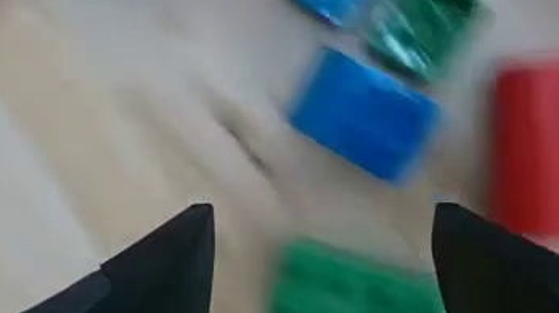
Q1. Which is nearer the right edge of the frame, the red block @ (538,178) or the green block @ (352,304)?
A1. The red block

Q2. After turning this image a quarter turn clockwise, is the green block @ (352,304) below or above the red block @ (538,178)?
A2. Above

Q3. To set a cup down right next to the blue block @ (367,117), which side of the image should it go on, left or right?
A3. Right

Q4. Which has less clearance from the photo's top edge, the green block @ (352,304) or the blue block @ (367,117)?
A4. The blue block

